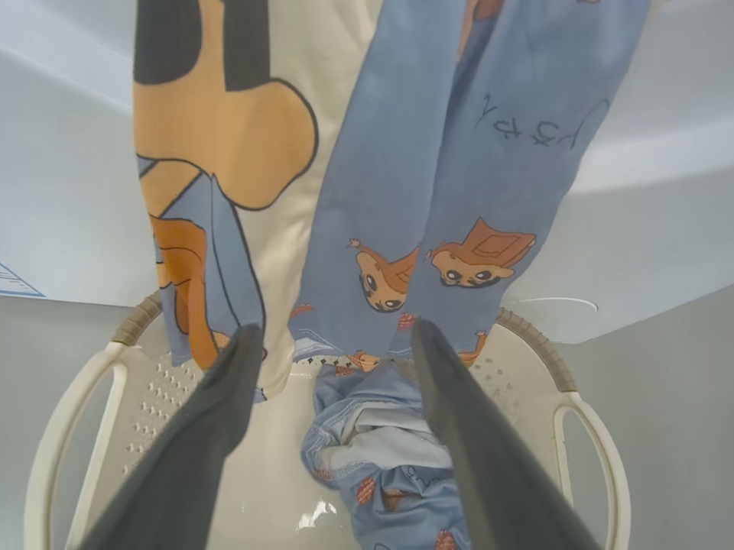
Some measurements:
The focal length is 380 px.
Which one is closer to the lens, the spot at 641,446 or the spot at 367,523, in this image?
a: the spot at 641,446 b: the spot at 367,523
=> b: the spot at 367,523
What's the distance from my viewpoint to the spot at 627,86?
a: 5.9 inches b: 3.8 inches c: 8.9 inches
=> a: 5.9 inches
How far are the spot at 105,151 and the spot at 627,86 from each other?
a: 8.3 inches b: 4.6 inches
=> a: 8.3 inches
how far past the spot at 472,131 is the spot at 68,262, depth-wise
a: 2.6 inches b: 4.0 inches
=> b: 4.0 inches
